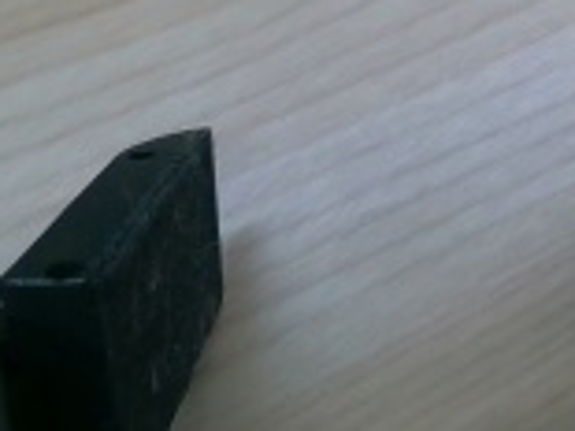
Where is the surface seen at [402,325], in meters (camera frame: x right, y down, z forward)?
(0.016, 0.014, 0.108)

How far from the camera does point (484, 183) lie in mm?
113

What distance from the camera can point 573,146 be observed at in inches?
4.48

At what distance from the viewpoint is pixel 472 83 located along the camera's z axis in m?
0.119

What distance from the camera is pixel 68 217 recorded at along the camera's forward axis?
0.251 feet

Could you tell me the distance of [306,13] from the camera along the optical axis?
0.414 feet

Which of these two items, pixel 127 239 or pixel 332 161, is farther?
pixel 332 161

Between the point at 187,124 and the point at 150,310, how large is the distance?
50mm

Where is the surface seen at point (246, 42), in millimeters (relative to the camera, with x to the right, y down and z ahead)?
(-6, -27, 125)

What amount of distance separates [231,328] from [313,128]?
0.031 metres

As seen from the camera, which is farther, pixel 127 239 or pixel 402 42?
pixel 402 42

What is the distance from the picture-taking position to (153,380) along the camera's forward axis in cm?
7.8

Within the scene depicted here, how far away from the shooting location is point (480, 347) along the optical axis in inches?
4.15

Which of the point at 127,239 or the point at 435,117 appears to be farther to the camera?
the point at 435,117

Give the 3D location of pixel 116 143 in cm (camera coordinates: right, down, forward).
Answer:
(-2.4, -1.1, 12.1)

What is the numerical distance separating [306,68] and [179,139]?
3.7cm

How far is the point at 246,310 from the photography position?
0.111 metres

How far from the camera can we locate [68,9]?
0.428 feet

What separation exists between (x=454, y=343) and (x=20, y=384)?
0.056 m
